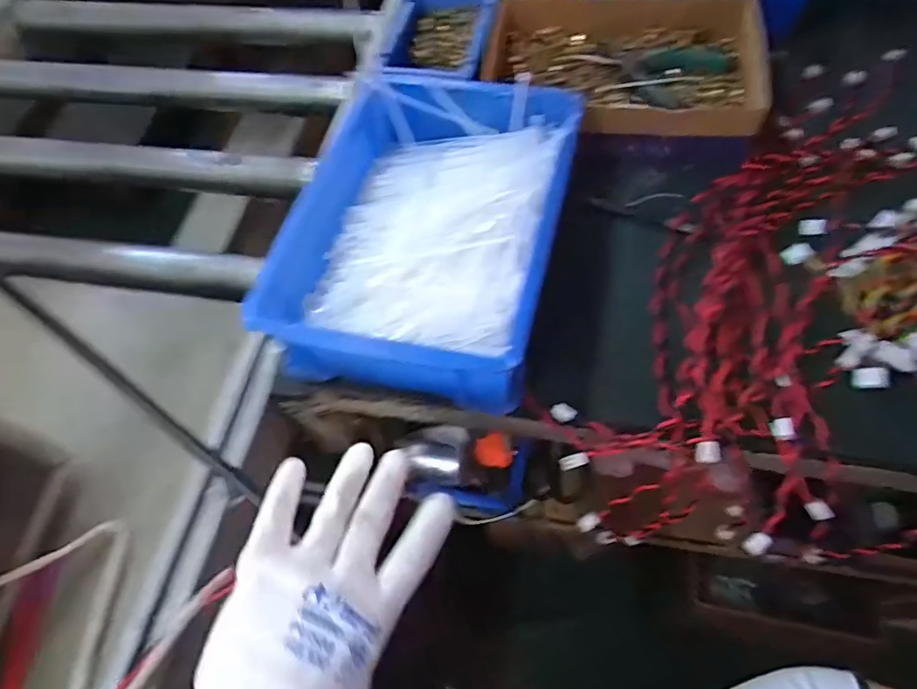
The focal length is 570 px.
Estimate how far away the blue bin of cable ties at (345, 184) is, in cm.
48.9
